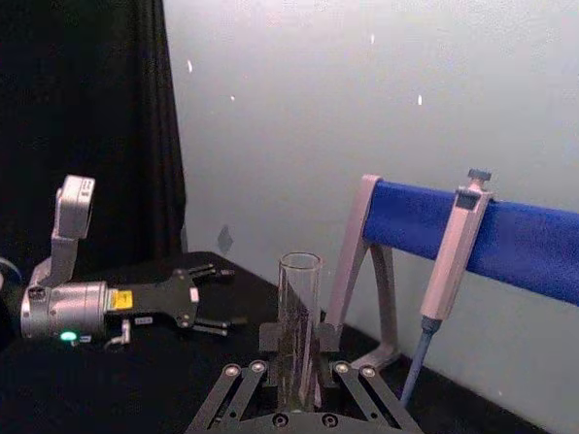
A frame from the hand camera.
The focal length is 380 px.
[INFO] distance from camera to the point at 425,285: 53.8 cm
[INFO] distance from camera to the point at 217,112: 86.8 cm
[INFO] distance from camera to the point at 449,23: 45.4 cm
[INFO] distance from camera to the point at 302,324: 14.0 cm
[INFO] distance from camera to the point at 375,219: 43.9 cm
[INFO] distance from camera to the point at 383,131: 55.0 cm
